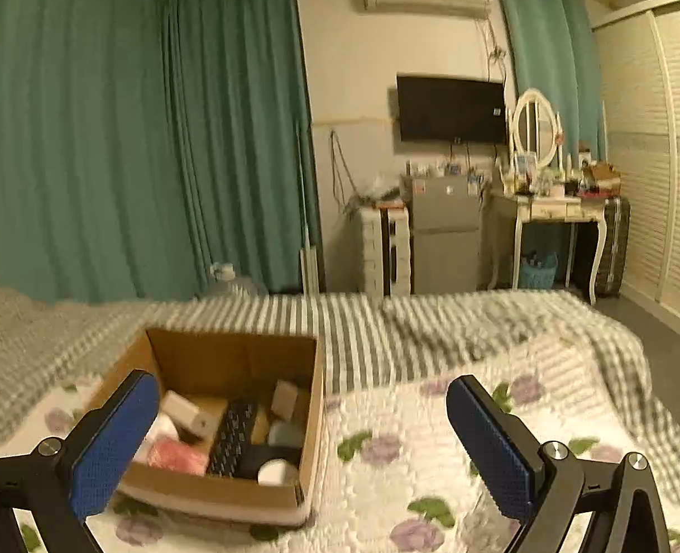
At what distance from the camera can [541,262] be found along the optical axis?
1924mm

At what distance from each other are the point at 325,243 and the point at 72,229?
61.56 inches

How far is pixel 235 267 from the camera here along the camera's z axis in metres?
2.391

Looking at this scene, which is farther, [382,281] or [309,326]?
[382,281]

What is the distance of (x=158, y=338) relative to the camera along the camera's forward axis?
377mm

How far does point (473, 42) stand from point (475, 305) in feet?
7.045

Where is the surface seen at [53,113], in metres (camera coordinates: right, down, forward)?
(-1.141, -0.673, 0.912)

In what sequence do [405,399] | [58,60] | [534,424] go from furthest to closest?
[58,60] → [405,399] → [534,424]

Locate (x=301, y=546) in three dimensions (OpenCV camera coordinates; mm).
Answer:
(-28, 245, 241)

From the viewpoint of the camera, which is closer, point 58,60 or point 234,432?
point 234,432

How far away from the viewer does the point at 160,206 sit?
1.860m

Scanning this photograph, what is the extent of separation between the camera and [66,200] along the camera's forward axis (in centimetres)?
106.3

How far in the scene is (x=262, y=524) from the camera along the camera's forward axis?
266 millimetres

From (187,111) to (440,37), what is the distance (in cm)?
180.4

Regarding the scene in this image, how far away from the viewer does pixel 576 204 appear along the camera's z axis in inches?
67.31

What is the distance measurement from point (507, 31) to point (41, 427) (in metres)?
2.925

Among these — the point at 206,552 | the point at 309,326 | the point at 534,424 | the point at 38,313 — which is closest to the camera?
the point at 206,552

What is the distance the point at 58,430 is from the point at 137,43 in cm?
213.5

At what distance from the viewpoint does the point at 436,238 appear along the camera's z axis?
73.60 inches

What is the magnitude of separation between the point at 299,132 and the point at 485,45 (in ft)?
4.817

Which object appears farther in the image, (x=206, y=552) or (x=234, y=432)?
(x=234, y=432)

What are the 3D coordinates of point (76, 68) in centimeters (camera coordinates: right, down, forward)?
(-114.1, -93.9, 98.0)

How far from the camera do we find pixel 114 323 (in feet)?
1.823
